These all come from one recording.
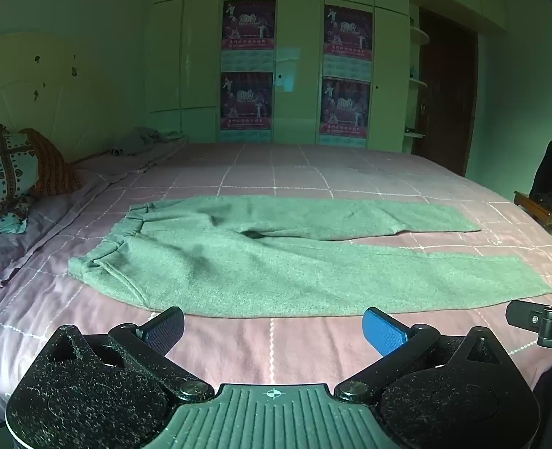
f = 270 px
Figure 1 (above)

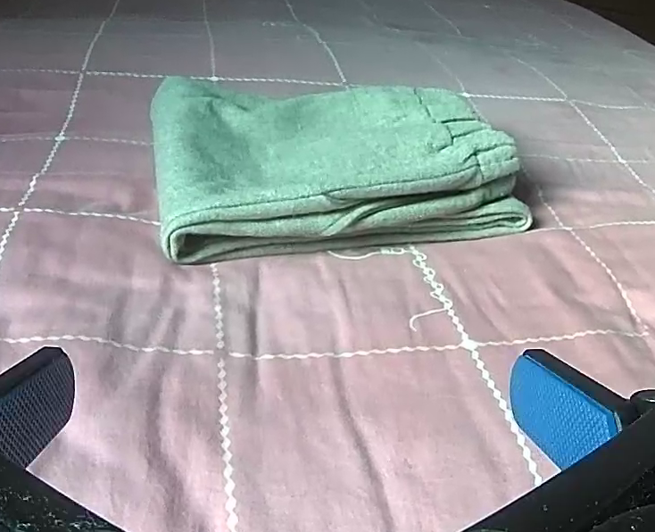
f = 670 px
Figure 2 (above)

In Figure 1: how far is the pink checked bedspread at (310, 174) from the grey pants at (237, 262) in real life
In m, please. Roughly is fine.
0.5m.
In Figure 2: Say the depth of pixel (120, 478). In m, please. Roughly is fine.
0.3m.
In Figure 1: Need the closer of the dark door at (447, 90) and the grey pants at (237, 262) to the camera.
The grey pants.
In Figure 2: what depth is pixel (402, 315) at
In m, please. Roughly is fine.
0.4m.
